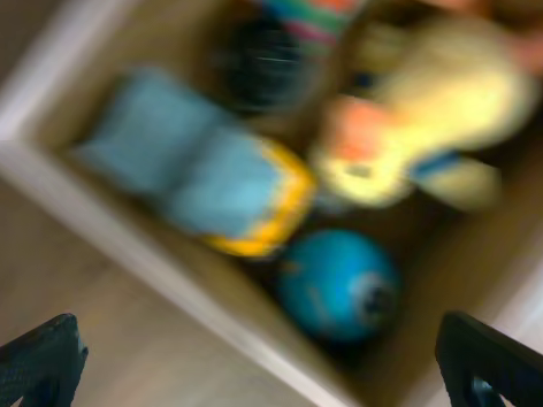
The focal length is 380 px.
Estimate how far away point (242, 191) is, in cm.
16.2
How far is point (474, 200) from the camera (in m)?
0.208
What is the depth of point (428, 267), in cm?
21.9
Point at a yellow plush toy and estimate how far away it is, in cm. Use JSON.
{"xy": [454, 97], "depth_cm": 16.7}
